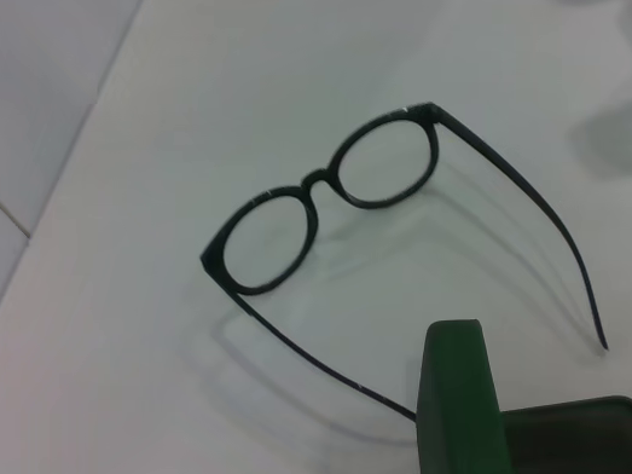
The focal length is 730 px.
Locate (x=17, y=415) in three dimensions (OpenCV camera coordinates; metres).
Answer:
(-0.160, 0.096, 0.398)

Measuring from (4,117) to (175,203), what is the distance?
0.132 m

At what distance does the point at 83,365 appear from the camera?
40.7cm

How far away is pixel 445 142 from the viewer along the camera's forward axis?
1.407ft

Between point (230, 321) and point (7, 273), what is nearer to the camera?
point (230, 321)

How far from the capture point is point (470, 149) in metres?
0.417

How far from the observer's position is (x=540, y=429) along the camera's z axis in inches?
10.92

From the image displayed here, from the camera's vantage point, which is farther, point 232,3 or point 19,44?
point 232,3

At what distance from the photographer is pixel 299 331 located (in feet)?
1.218

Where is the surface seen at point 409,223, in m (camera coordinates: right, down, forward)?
(0.050, -0.007, 0.395)

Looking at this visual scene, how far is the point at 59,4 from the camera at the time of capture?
0.582 metres

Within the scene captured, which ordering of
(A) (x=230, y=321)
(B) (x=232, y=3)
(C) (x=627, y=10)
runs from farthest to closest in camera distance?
1. (B) (x=232, y=3)
2. (C) (x=627, y=10)
3. (A) (x=230, y=321)

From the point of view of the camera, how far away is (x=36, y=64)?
541 millimetres

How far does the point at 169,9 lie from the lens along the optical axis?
2.242 feet

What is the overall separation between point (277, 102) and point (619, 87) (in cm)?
22.4

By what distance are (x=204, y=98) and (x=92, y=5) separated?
157 millimetres

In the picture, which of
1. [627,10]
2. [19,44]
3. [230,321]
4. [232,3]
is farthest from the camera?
[232,3]

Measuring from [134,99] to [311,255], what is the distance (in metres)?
0.261

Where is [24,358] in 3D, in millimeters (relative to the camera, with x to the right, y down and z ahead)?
(-167, 70, 426)

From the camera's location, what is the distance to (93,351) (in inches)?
16.21

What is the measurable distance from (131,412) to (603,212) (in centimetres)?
25.3

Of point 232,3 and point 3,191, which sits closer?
point 3,191
